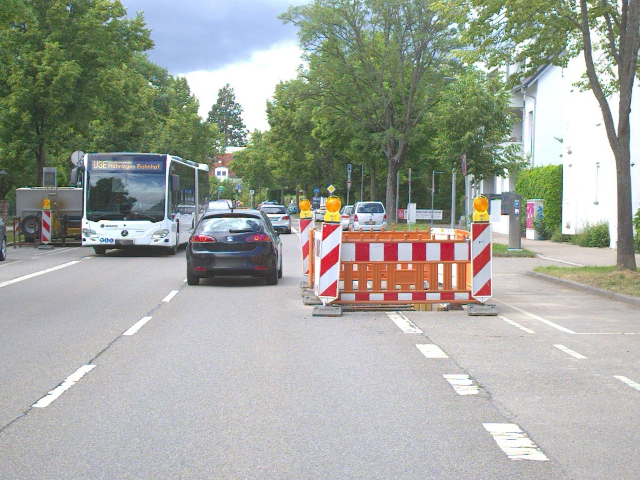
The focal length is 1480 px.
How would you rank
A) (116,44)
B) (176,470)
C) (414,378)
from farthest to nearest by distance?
(116,44) → (414,378) → (176,470)

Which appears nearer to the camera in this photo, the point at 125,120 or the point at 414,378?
the point at 414,378

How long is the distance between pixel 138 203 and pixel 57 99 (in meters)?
15.7

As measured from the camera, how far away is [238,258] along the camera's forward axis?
1074 inches

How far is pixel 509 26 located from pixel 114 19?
1330 inches

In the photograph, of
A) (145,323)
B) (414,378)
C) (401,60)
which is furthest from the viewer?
(401,60)

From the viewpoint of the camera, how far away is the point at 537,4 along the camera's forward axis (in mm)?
26339

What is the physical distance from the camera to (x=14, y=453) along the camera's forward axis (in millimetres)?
9170

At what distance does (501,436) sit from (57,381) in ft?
14.9

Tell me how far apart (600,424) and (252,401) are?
2.70 metres

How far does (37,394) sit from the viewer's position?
1203cm

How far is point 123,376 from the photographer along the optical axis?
13.4 meters

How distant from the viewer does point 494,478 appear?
8.36 meters

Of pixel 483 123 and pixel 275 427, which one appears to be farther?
pixel 483 123

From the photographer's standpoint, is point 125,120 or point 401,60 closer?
point 125,120

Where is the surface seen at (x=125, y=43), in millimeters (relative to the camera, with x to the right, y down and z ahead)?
(-8068, -8060, 61427)

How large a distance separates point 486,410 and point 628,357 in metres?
4.43

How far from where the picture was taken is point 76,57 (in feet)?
193

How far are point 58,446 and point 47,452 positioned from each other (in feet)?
0.56

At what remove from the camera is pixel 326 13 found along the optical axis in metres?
79.6

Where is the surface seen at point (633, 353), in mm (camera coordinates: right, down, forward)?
(3308, 1189, 15638)

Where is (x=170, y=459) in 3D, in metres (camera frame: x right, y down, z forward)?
(-0.90, 1.31, 8.96)

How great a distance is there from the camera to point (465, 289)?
2512 centimetres
